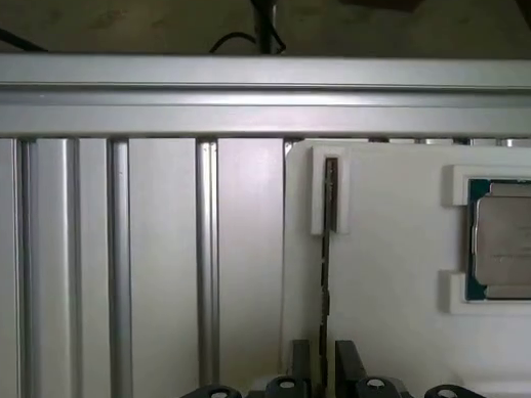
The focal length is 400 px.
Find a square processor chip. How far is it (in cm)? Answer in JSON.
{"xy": [518, 261], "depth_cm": 17.1}
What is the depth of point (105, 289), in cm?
18.1
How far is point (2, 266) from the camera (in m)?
0.178
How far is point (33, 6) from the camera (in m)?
1.006
